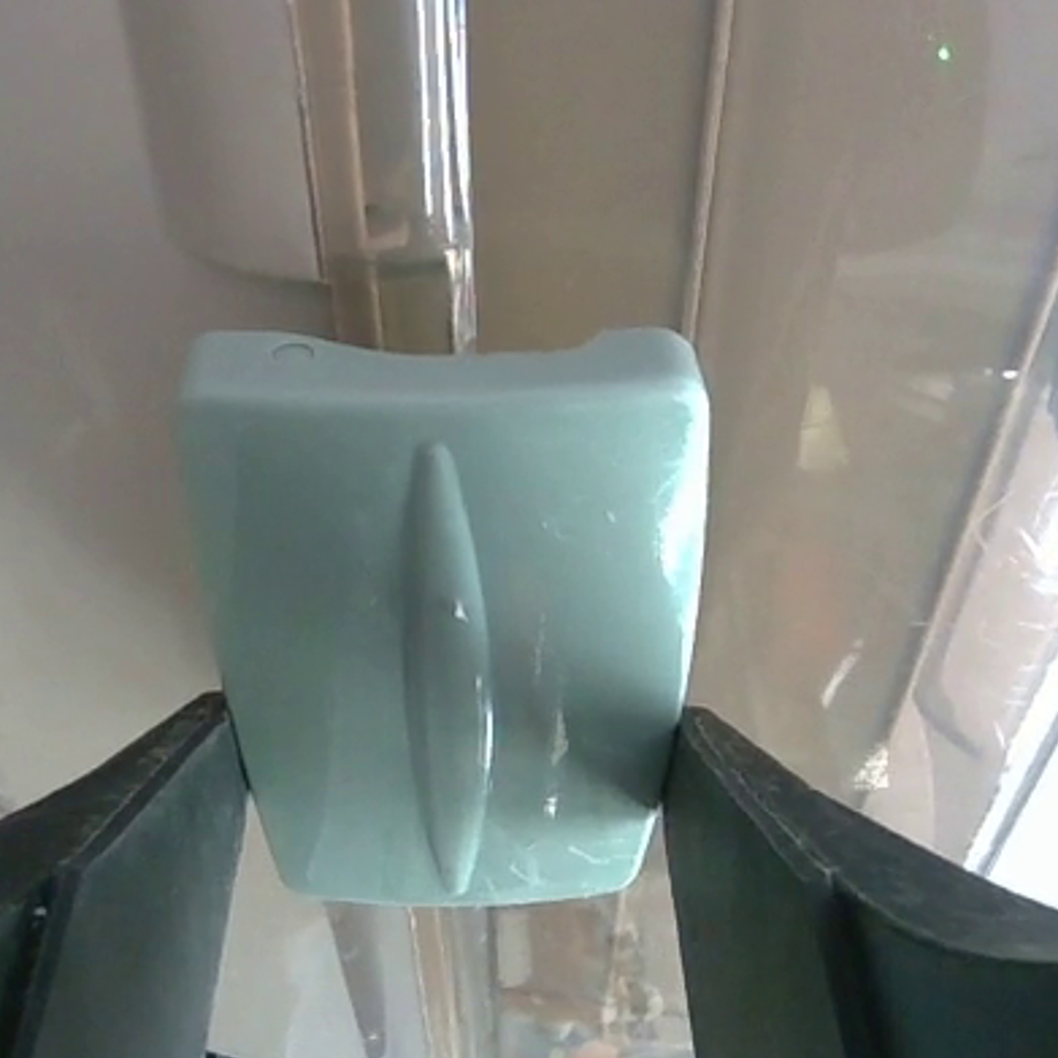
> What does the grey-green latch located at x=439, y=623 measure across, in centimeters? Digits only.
5.4
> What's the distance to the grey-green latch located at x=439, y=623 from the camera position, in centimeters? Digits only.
11.6
